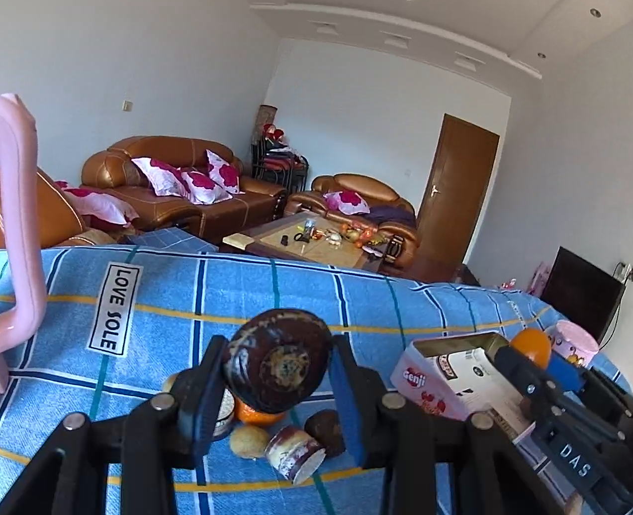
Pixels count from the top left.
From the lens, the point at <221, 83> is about 303 centimetres away.
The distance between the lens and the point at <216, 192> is 237 centimetres.
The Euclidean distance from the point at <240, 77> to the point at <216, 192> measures 205 centimetres.
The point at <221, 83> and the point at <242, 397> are 376 centimetres apart.
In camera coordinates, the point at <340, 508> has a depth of 15 centimetres.
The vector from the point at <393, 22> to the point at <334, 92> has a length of 148 centimetres.
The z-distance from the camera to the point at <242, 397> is 10 centimetres.
